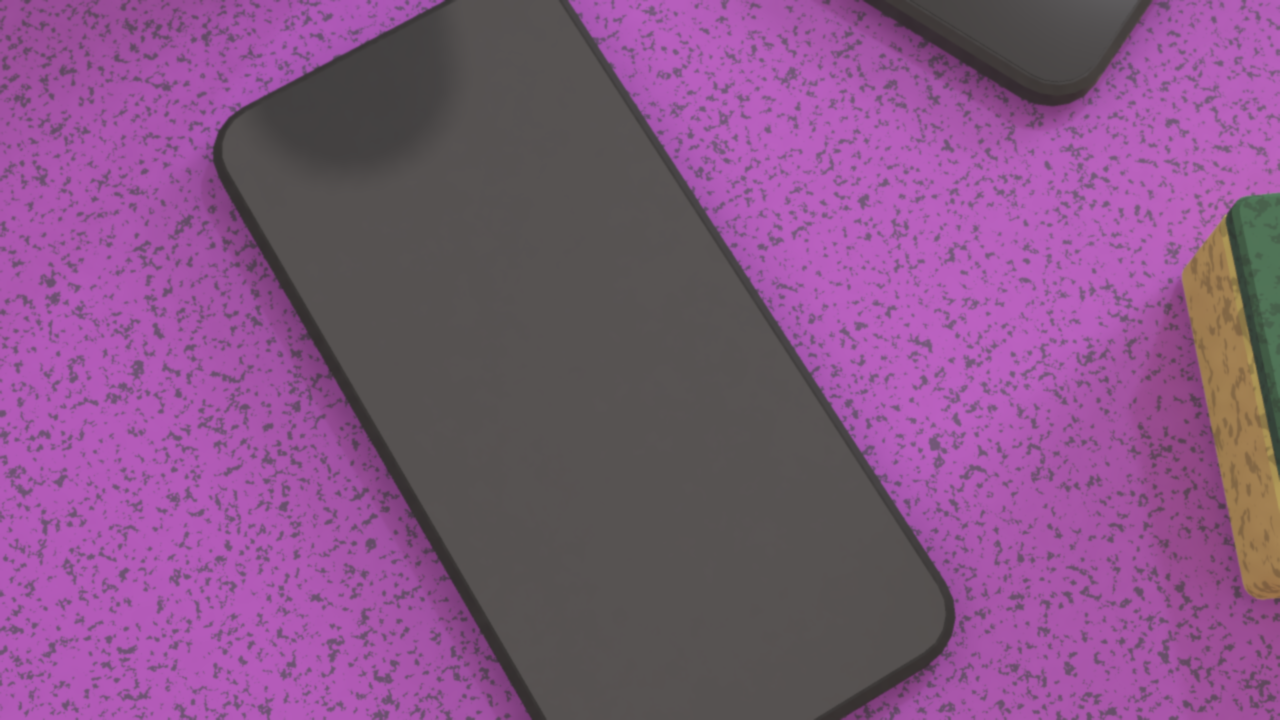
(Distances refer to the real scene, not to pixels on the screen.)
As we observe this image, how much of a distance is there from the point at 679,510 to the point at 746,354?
0.101 ft

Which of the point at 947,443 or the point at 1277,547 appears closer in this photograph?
the point at 1277,547

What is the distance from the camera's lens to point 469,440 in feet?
1.194

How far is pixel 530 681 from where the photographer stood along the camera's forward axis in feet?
1.154

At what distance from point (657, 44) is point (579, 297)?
5.6 centimetres

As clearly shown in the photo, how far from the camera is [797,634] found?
0.354 m

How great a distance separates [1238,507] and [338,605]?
0.520ft

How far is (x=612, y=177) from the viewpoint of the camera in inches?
14.91

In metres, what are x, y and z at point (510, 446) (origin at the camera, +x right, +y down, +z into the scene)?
(-0.023, 0.015, 0.364)

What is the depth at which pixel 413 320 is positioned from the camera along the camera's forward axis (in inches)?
14.58

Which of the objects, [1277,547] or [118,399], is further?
[118,399]

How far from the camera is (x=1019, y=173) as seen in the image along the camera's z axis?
1.276 ft

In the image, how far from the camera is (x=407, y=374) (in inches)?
14.46

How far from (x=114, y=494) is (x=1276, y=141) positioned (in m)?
0.225

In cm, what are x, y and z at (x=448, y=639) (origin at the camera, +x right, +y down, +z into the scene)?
(-3.3, 4.9, 36.2)

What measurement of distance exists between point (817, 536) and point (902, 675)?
0.091 feet

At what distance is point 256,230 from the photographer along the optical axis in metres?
0.376

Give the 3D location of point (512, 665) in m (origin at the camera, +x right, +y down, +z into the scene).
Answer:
(-0.022, 0.052, 0.353)

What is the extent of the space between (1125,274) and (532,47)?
0.386 feet

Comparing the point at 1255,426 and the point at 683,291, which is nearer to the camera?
the point at 1255,426

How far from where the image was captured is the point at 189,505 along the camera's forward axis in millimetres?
368
